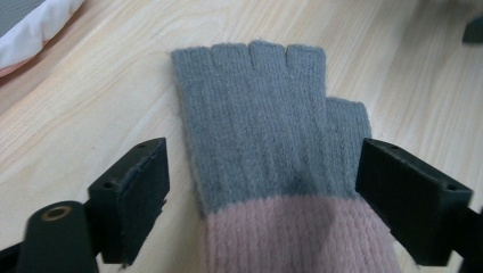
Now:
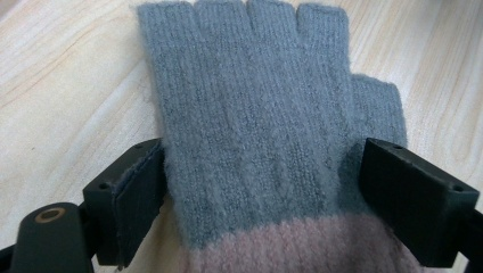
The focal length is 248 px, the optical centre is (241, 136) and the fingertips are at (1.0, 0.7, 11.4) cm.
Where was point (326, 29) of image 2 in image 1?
[307, 63]
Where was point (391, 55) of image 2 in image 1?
[359, 84]
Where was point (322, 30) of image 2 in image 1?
[305, 64]
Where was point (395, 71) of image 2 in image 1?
[362, 96]
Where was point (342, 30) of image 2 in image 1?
[320, 64]
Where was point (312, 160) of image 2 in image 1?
[291, 154]
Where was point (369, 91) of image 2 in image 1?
[340, 108]
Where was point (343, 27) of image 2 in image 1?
[321, 62]
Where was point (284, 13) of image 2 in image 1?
[276, 52]
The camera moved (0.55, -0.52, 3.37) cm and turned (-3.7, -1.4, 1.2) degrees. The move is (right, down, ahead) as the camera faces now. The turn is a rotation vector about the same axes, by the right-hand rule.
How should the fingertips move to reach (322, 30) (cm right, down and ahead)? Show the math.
Same point in image 1: (305, 64)
Lens distortion: small, but the shift is too small to rely on once the turn is undone
Estimated depth ≈ 10.6 cm
Right of the camera = (x - centre x) × depth / focal length = (322 - 241) × 10.6 / 248 = 3.5 cm
Down from the camera = (y - centre y) × depth / focal length = (30 - 136) × 10.6 / 248 = -4.5 cm
From the fingertips = (right, down, depth) - fingertips = (3.5, -4.5, 10.6) - (1.0, 0.7, 11.4) = (2.5, -5.2, -0.8) cm
Would closing now pinch that exact spot? no
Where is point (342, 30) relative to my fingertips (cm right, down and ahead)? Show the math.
Same point in image 1: (320, 64)
Lens distortion: small
With the camera's turn undone = (320, 64) rotated by (3.7, 1.4, -1.2) degrees = (327, 44)
Parallax in x = 327 - 342 = -15 px
Pixels from centre = 327 - 241 = 86 px
Depth = (focal length × move right - pixels from centre × move ahead) / parallax = (248 × 0.55 - 86 × 3.37) / (-15) = (136.4 - 289.82) / (-15) = -153.42 / (-15) = 10.2 cm
Right of the camera = (x - centre x) × depth / focal length = (342 - 241) × 10.2 / 248 = 4.2 cm
Down from the camera = (y - centre y) × depth / focal length = (30 - 136) × 10.2 / 248 = -4.4 cm
From the fingertips = (right, down, depth) - fingertips = (4.2, -4.4, 10.2) - (1.0, 0.7, 11.4) = (3.2, -5.1, -1.2) cm
Would closing now pinch that exact spot? no
